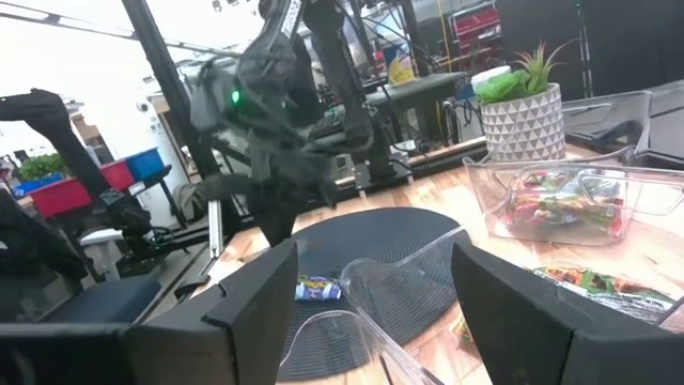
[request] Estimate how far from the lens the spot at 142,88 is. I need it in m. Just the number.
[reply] 3.7
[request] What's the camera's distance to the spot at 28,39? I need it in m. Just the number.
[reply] 2.8
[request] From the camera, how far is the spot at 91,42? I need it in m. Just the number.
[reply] 3.3
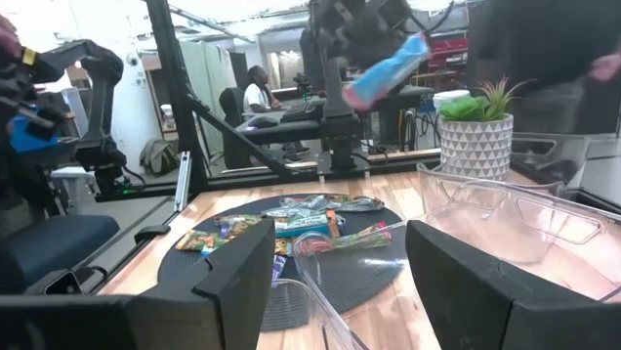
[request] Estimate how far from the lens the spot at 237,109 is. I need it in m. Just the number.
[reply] 3.4
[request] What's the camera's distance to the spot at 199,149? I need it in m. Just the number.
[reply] 0.8
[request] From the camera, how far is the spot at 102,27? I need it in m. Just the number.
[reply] 3.3
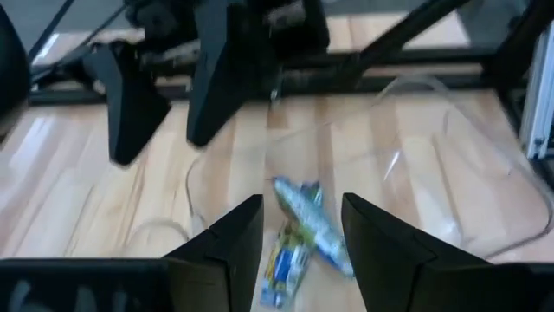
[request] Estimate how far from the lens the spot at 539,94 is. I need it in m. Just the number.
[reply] 0.3
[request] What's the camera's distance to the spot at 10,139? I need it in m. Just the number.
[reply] 0.4
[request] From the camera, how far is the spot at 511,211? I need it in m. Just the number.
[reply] 0.3
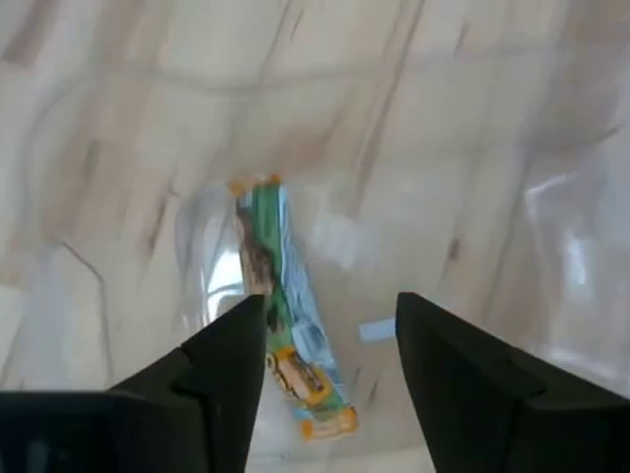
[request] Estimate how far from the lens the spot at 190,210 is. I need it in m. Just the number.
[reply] 0.2
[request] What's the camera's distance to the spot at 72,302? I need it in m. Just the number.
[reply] 0.2
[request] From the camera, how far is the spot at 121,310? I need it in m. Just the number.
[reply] 0.2
